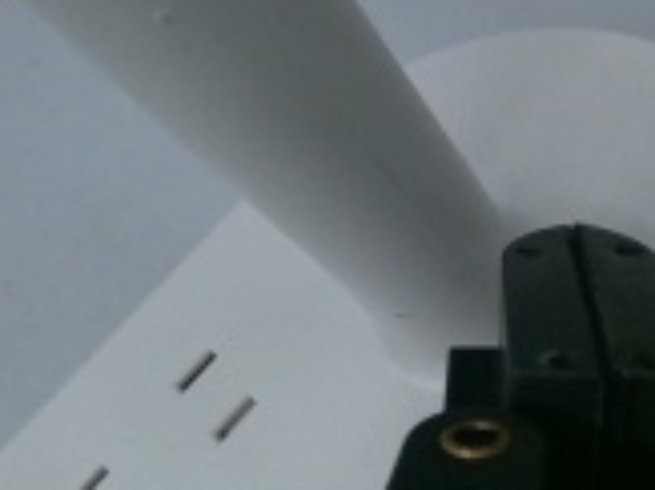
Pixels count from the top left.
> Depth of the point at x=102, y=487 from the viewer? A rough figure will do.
Estimated at 14 cm.
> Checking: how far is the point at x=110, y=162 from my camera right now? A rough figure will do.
Looks like 24 cm.
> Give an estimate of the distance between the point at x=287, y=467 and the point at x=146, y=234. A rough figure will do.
I'd say 10 cm.
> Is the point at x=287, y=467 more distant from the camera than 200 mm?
No.
